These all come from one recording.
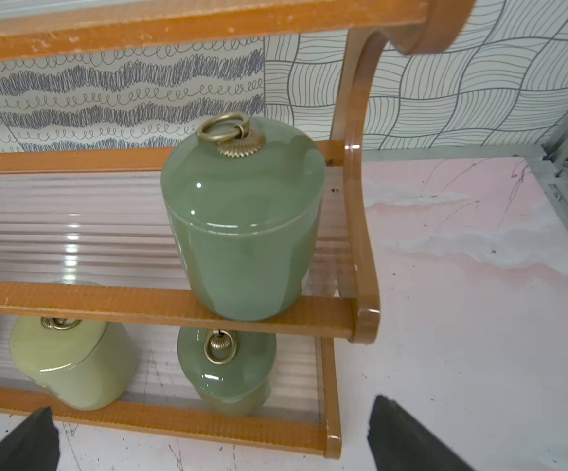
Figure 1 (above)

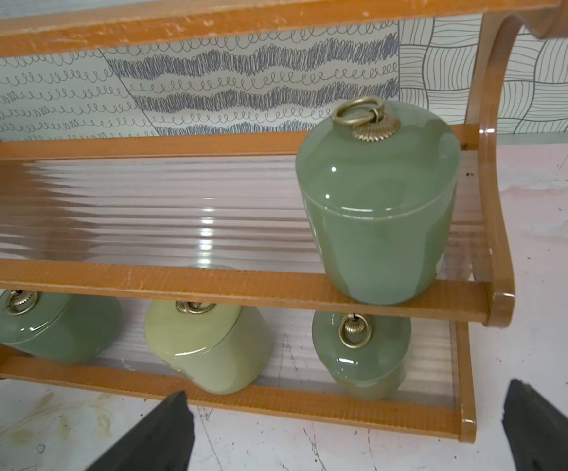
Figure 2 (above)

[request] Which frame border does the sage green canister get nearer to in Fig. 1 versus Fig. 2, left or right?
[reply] left
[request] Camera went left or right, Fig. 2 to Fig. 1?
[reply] right
